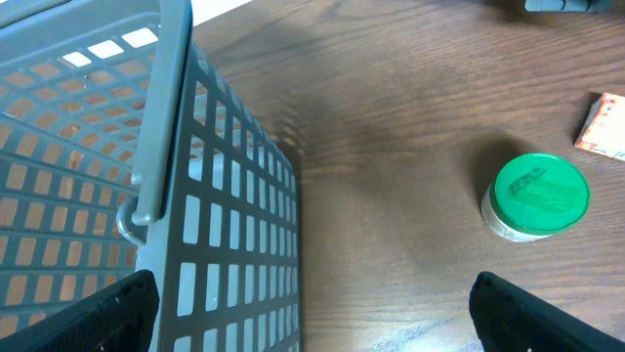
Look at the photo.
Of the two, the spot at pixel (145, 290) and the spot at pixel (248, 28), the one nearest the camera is the spot at pixel (145, 290).
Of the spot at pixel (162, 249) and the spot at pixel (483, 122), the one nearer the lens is the spot at pixel (162, 249).
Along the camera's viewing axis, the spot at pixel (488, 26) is 39.2 centimetres out.
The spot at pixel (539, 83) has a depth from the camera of 35.4 centimetres.
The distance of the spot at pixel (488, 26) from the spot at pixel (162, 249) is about 44.0 centimetres.
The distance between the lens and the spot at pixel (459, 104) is 37.8 centimetres.
